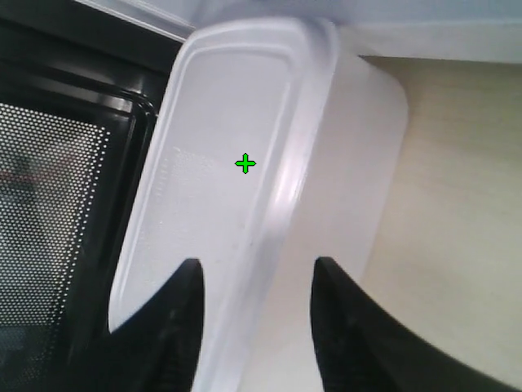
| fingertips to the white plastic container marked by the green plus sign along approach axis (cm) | 6 |
